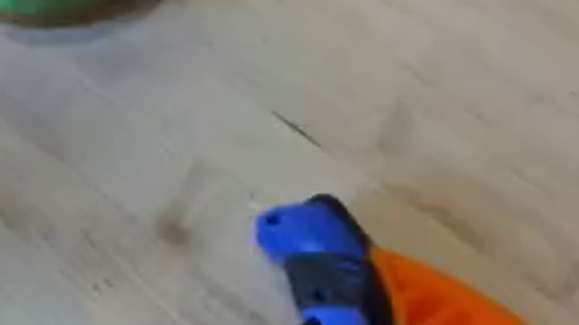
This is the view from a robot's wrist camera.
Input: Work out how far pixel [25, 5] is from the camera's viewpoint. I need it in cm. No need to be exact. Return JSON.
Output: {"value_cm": 43}
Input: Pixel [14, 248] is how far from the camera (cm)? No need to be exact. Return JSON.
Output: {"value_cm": 39}
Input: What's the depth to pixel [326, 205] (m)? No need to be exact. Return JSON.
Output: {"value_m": 0.38}
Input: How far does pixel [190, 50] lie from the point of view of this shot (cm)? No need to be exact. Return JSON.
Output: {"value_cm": 45}
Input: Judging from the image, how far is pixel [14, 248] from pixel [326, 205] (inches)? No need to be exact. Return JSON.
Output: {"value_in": 6}
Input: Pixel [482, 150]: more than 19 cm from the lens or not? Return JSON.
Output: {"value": true}
